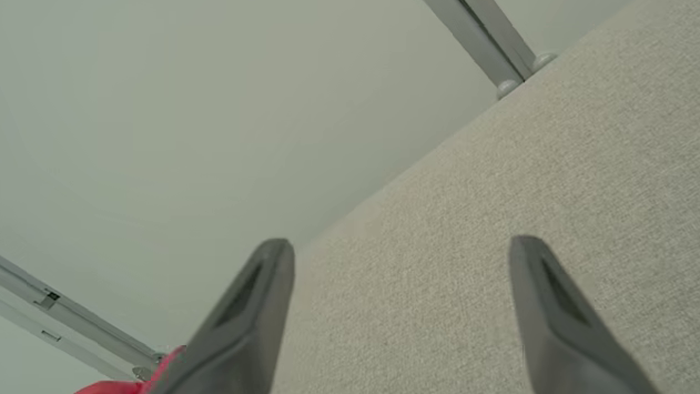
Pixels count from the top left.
Operator: Which sits further from the lens, point column 214, row 1 or point column 272, row 175?
Robot: Point column 272, row 175
Operator: Tell me how much more distant point column 13, row 300 is than point column 430, row 98.
Robot: 24.3 centimetres
Operator: Please report how much more distance separates the camera from point column 102, row 297 than from point column 254, row 384.
Robot: 111.5 centimetres
Operator: Tell me if point column 134, row 44 is nearer to the camera than 200 centimetres.
Robot: Yep
Operator: Measure point column 13, row 300 to point column 272, row 175, straight line.
Robot: 59.9 centimetres
